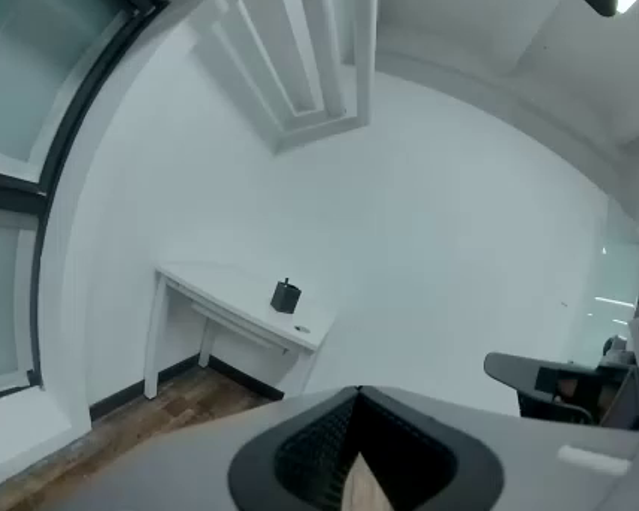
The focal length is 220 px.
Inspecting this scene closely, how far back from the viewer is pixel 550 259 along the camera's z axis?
3.633 ft

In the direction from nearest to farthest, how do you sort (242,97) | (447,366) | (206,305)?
1. (206,305)
2. (242,97)
3. (447,366)

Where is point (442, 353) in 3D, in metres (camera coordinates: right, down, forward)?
(0.778, 0.627, 1.215)

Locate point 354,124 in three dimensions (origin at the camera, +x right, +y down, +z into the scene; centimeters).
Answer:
(21.7, -92.4, 148.2)

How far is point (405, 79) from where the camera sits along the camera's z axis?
4.760 feet

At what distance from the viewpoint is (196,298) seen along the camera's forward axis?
36.17 inches

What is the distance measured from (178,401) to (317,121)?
78.62 inches

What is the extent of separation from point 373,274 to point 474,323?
74.8 cm

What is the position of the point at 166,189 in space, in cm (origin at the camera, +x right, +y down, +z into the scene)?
(-65.9, -29.1, 90.3)

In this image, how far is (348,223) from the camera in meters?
1.421

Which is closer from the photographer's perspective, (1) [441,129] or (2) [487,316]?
(2) [487,316]

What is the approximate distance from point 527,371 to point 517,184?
5.749ft

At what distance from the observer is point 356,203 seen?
56.06 inches

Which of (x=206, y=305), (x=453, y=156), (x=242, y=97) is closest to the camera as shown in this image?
(x=206, y=305)

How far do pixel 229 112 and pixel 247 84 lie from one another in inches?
7.36

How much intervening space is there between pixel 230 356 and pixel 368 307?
102.1 cm

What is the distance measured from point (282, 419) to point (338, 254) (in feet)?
4.434

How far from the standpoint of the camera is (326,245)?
56.57 inches

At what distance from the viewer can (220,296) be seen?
91.5 cm

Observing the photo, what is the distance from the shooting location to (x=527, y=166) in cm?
120.2

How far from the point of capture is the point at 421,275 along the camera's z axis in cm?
129.7

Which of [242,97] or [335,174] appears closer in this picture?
[242,97]

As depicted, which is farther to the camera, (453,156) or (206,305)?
(453,156)
